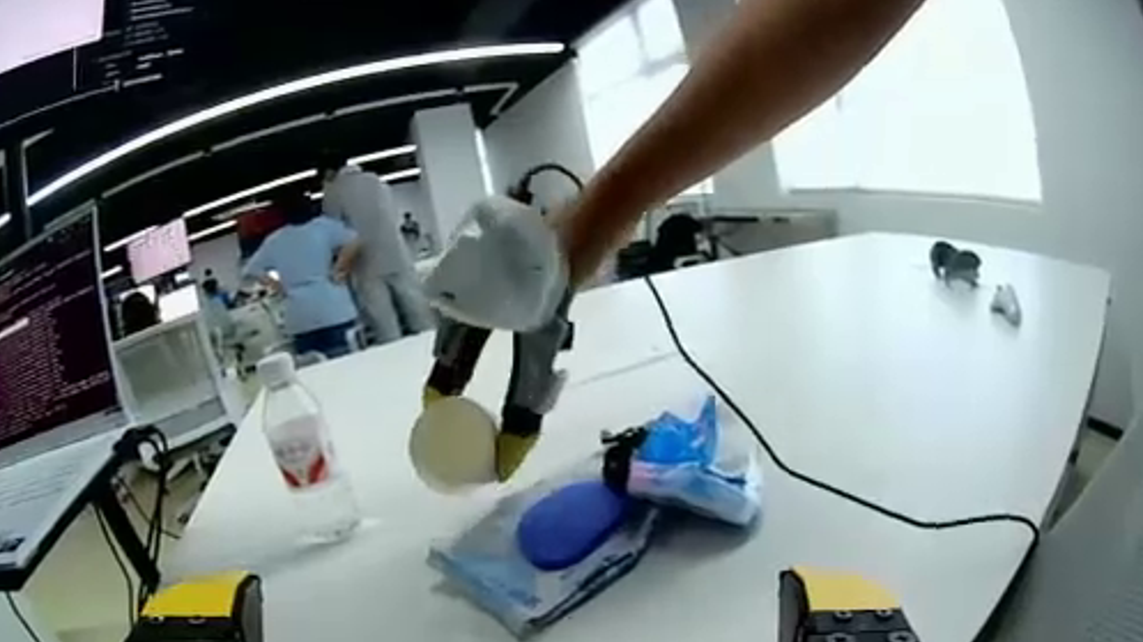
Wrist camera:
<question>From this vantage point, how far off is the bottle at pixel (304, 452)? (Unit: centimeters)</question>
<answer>39.0</answer>
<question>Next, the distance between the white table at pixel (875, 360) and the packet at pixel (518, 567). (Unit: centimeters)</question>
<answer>54.6</answer>
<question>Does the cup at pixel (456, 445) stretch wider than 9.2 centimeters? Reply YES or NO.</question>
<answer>NO</answer>
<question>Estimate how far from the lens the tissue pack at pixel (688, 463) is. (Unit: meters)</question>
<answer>0.331</answer>
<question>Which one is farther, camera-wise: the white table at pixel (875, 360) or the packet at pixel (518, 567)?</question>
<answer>white table</answer>
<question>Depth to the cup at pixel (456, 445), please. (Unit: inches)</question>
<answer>13.9</answer>
